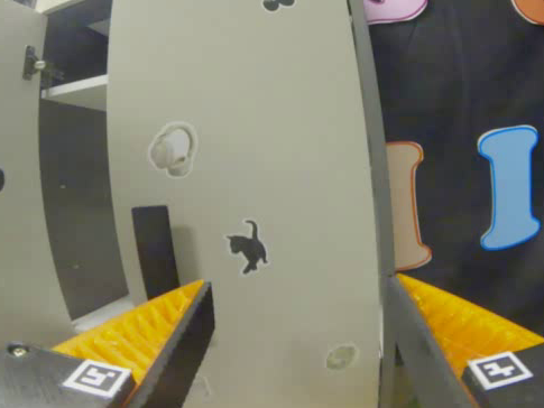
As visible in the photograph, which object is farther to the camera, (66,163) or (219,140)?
(66,163)

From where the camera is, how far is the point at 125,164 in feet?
1.04

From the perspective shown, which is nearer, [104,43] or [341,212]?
[341,212]

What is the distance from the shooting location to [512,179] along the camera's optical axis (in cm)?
68.0

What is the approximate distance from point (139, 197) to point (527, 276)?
0.87 metres

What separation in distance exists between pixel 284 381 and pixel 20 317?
375mm

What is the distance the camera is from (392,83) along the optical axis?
26.81 inches

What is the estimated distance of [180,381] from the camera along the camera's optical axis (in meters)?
0.11

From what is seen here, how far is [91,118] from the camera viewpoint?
59.8 centimetres

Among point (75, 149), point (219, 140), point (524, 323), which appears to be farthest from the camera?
point (524, 323)

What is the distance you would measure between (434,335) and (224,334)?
325 millimetres

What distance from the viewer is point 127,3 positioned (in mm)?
279

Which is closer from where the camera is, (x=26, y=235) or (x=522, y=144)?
(x=26, y=235)

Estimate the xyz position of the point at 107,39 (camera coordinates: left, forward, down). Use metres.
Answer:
(0.350, 0.611, -0.362)

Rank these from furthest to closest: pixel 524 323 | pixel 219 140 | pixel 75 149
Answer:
pixel 524 323 → pixel 75 149 → pixel 219 140

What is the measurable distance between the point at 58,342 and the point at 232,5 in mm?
605

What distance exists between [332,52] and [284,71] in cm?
6.1

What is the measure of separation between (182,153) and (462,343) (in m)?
0.30

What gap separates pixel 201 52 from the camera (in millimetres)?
316

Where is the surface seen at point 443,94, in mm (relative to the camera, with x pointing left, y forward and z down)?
(-367, 669, -251)

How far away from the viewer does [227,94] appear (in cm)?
33.2

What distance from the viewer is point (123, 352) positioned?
0.10 m

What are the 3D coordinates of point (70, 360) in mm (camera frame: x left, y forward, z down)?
(56, 82, 54)
